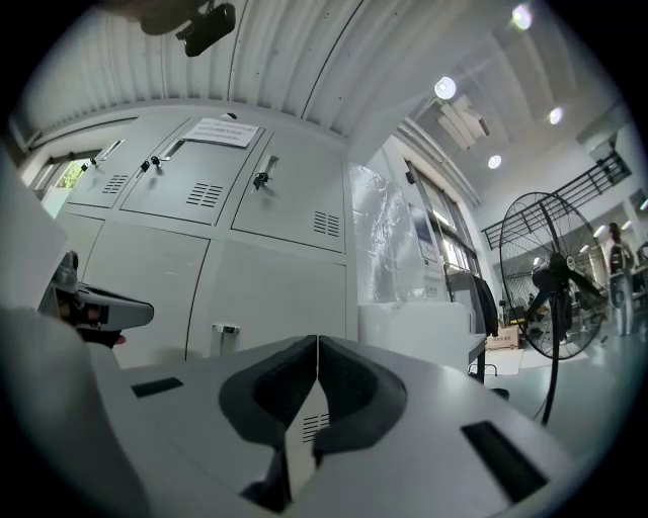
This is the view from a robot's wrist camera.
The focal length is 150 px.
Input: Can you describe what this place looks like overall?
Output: It is a bright indoor space with white walls, ceiling lights and a bank of pale metal cabinets with vents and locks on the left. A black fan stands on the right, with a person visible farther back. The dark jaws of a gripper are in the foreground.
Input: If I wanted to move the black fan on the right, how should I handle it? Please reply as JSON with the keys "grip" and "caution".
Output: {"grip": "Hold it by the upright pole and keep it vertical", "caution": "Switch it off, let the blades stop, and keep fingers and the cord clear of the cage"}
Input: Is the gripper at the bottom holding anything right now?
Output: No, there is no object visible between its dark jaws.
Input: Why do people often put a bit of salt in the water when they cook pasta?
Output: It seasons the pasta as it cooks, so it tastes less bland.
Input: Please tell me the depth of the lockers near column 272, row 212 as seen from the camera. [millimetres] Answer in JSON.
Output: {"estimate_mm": 316}
